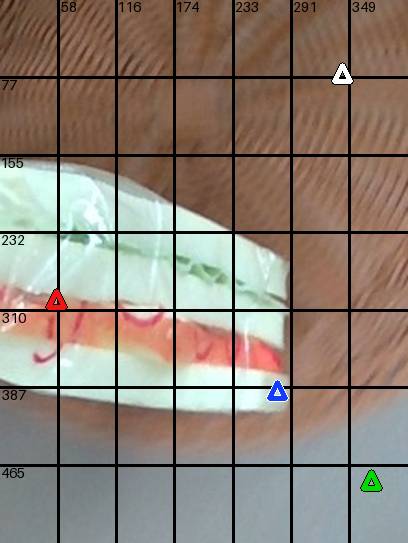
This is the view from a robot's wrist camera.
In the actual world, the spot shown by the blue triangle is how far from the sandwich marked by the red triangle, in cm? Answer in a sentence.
The straight-line distance between the spot shown by the blue triangle and the sandwich marked by the red triangle is 6.6 centimetres.
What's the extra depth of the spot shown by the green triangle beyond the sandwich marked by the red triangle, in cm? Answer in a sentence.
In this image, the spot shown by the green triangle is behind the sandwich marked by the red triangle by roughly 17.6 centimetres.
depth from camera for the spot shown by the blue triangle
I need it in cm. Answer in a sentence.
The range from the camera to the spot shown by the blue triangle is 18.0 centimetres.
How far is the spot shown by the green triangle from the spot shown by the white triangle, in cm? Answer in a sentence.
The spot shown by the green triangle and the spot shown by the white triangle sit about 17.7 centimetres from each other.
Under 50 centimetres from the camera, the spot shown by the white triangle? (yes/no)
Yes
